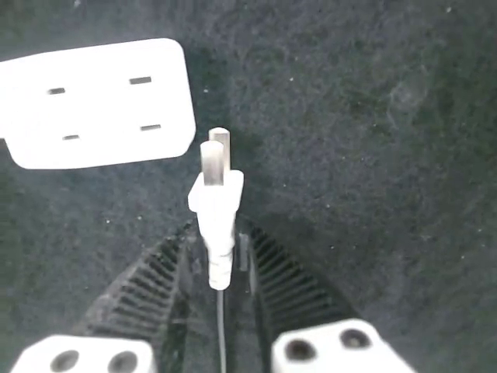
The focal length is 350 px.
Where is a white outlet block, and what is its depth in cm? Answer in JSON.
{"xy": [98, 101], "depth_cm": 9.1}
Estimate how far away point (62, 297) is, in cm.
13.6
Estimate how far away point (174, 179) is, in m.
0.119
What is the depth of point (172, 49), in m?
0.088
